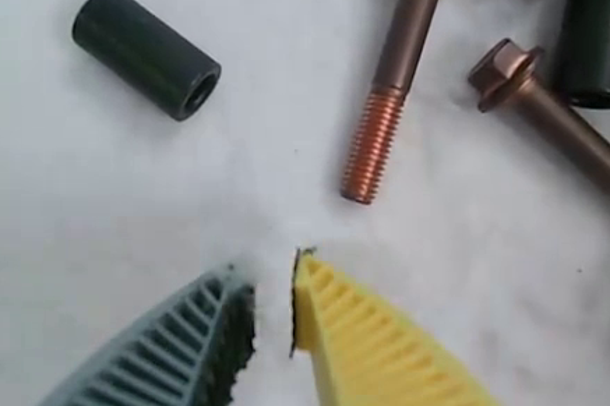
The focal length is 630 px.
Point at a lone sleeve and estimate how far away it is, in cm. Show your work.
Pixel: (145, 52)
Edge pixels: (84, 6), (206, 98)
Size in the image = √((206 - 84)² + (98 - 6)²) = 153 px
Real size ≈ 3.8 cm
Distance = focal length · real size / size in the image = 630 · 3.8 / 153 = 15.6 cm
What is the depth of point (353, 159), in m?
0.16
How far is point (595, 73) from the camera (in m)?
0.15
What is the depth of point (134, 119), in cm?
17.1
